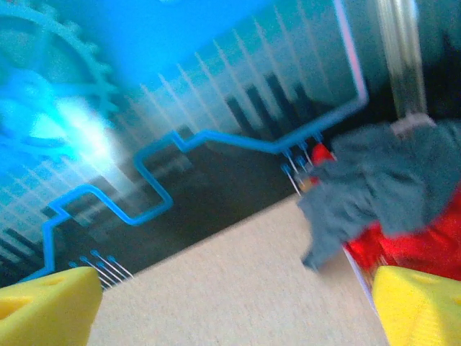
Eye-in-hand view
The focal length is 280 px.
Which way do you shift the gripper sideways to narrow the gap between it and the red shirt located at 421,245?
Answer:
Right
keeping the gripper still, which horizontal direction in the frame should the blue shirt located at 392,180 go to line up with it?
Answer:
Left
In the wrist camera image, which vertical direction is the blue shirt located at 392,180 from the red shirt located at 421,245? Reply with down or up.
Answer:
Up
